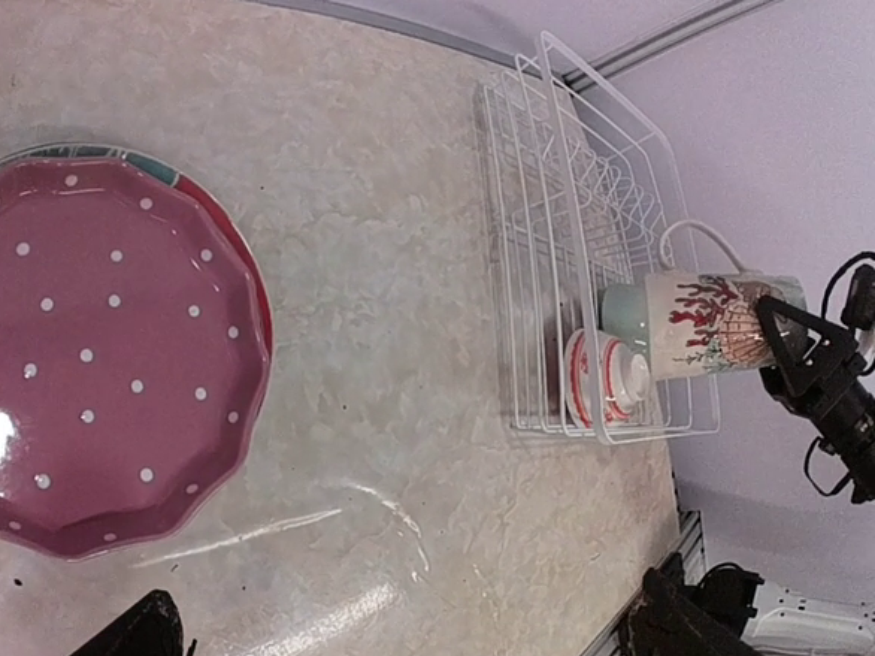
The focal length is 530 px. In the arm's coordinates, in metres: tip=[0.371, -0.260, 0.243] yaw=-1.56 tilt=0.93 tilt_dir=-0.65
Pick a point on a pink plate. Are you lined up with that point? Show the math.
Pink plate: pixel (93, 359)
Where the gripper would land, going straight down: (176, 538)
Offset right in the image ≈ -0.042 m
Offset up in the image ≈ 0.082 m
Image right, in the arm's axes = (cos(yaw), sin(yaw)) = (cos(-1.56), sin(-1.56)) = (0.011, -1.000)
Image up, in the arm's axes = (-sin(yaw), cos(yaw)) = (1.000, 0.011)
Move = offset right × image right + offset up × image up = -0.042 × (0.011, -1.000) + 0.082 × (1.000, 0.011) = (0.082, 0.043) m
Target = tip + move = (0.371, -0.260) + (0.082, 0.043) = (0.453, -0.217) m
Distance to move = √(0.082² + 0.043²) = 0.093 m
Lined up (within 0.02 m)? 0.093 ≥ 0.02, so no
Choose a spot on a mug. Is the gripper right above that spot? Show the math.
Mug: pixel (690, 322)
Where the gripper would land, going straight down: (176, 538)
Offset right in the image ≈ 0.337 m
Offset up in the image ≈ 0.136 m
Image right, in the arm's axes = (cos(yaw), sin(yaw)) = (cos(-1.56), sin(-1.56)) = (0.011, -1.000)
Image up, in the arm's axes = (-sin(yaw), cos(yaw)) = (1.000, 0.011)
Move = offset right × image right + offset up × image up = 0.337 × (0.011, -1.000) + 0.136 × (1.000, 0.011) = (0.140, -0.336) m
Target = tip + move = (0.371, -0.260) + (0.140, -0.336) = (0.511, -0.596) m
Distance to move = √(0.140² + (-0.336)²) = 0.364 m
Lined up (within 0.02 m)? 0.364 ≥ 0.02, so no
